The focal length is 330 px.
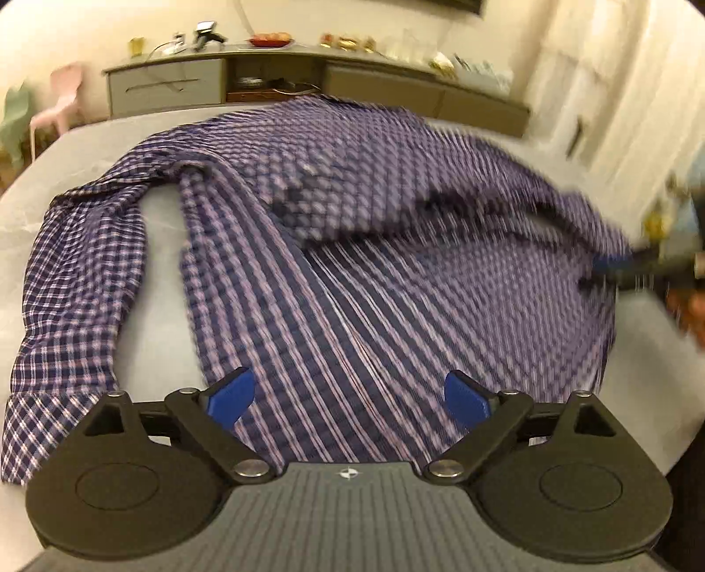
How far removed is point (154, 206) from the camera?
0.977 feet

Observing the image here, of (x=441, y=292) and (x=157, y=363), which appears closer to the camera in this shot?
(x=157, y=363)

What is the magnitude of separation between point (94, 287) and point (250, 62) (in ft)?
5.645

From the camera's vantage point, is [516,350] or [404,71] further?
[404,71]

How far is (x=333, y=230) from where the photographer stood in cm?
26.7

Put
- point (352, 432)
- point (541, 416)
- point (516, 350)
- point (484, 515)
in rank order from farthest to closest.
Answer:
point (516, 350)
point (352, 432)
point (541, 416)
point (484, 515)

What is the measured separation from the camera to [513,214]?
0.366 meters

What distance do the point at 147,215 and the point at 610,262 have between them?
498 mm

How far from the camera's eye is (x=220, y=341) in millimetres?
204

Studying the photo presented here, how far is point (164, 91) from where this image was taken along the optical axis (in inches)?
47.84

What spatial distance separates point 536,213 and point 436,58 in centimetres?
176.0

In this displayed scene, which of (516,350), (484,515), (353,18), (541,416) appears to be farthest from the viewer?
(353,18)

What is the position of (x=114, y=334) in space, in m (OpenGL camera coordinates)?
(-0.156, -0.025, -0.182)

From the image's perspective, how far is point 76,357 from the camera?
16.2cm

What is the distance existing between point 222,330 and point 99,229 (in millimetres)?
165

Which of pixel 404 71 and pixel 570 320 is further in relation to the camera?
pixel 404 71

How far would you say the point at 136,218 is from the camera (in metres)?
0.270

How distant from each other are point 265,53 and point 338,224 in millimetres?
1511

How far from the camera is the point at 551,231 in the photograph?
386 mm

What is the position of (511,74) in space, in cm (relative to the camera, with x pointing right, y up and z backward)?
(109.9, 150.5, -166.1)

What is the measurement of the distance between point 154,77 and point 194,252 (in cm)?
160.1

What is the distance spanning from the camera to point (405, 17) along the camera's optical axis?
138.8 cm

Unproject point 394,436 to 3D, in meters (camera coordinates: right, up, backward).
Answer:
(0.027, -0.080, -0.179)
